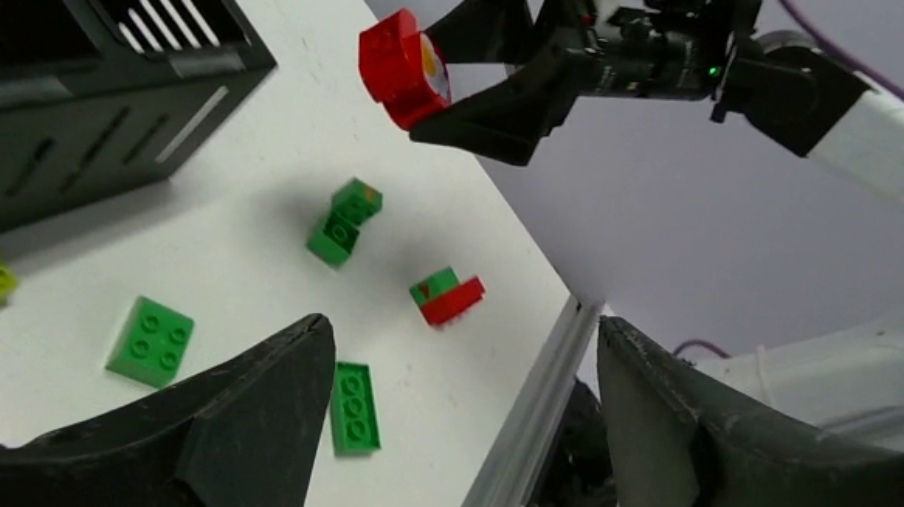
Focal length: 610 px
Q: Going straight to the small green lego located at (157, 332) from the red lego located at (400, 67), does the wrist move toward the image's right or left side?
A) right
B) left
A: B
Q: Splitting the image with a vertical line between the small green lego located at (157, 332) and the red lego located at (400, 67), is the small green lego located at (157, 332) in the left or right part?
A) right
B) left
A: B
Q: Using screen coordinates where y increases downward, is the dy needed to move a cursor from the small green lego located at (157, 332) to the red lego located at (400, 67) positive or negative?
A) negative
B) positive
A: A
